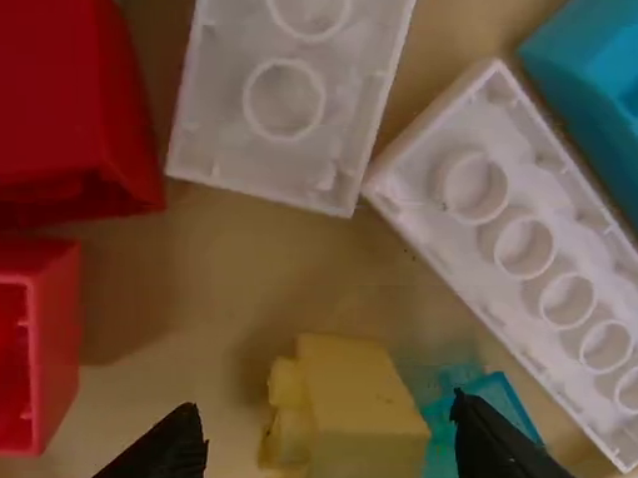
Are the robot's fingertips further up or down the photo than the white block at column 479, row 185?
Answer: Down
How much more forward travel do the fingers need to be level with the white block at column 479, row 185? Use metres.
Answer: Around 0.013 meters
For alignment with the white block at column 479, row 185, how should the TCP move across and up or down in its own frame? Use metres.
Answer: Right by 0.027 meters, then up by 0.045 meters
